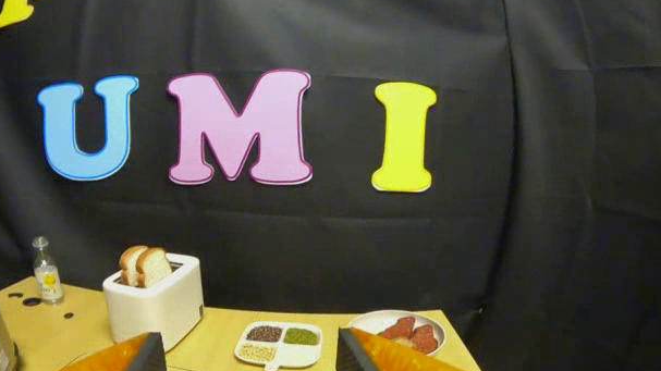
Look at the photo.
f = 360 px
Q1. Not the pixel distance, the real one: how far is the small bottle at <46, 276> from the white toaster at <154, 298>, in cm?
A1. 38.3

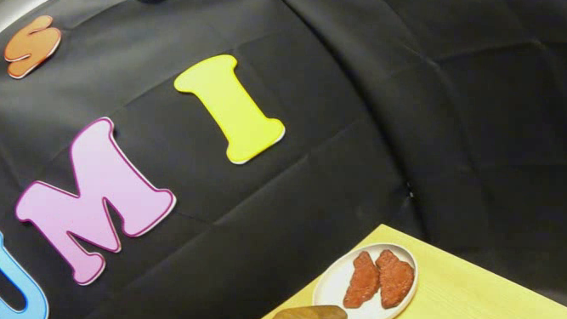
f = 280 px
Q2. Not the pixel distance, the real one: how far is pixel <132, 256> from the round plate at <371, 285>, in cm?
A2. 52.9

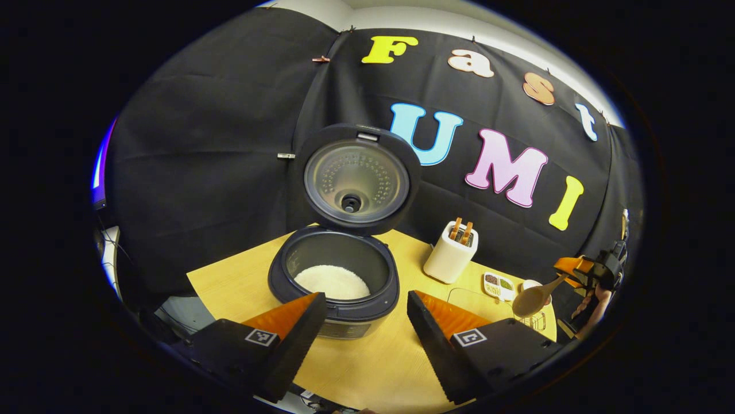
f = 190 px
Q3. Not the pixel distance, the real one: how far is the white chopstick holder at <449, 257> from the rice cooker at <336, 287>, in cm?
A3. 34.5

